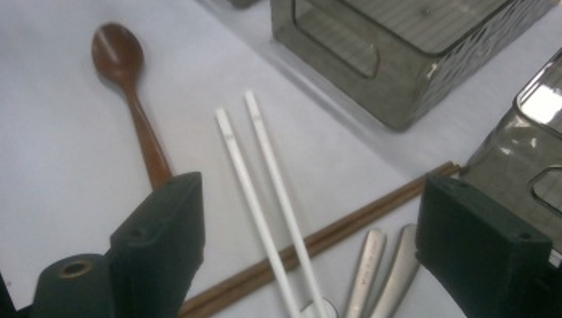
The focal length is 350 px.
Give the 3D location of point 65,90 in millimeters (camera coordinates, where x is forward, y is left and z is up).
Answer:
(293, 182, 57)

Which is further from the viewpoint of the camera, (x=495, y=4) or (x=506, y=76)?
(x=495, y=4)

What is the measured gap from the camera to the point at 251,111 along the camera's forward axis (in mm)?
274

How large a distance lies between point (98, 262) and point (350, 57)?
0.792 ft

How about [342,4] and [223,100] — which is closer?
[342,4]

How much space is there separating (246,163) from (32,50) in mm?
235

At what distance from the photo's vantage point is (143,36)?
326 millimetres

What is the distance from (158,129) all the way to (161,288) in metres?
0.22

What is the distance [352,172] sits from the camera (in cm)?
24.7

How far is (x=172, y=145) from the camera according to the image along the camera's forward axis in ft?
0.86

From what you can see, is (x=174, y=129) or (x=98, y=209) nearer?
(x=98, y=209)

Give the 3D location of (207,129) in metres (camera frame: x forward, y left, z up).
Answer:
(0.269, 0.056, 0.023)

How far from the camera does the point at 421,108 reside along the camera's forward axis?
0.25 meters

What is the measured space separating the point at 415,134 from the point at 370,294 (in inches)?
4.91

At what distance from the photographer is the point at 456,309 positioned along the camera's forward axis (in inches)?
7.81

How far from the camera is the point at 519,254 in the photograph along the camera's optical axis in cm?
6.7

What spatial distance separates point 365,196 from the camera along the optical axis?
9.33 inches

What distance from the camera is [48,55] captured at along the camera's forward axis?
1.032 feet

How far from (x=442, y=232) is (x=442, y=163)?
0.582ft

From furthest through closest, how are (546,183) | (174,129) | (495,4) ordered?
(495,4) > (174,129) > (546,183)

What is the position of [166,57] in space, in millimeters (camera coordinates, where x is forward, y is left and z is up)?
(311, 102, 90)

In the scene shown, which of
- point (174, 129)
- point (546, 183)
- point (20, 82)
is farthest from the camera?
point (20, 82)

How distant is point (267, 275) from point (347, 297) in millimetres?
49
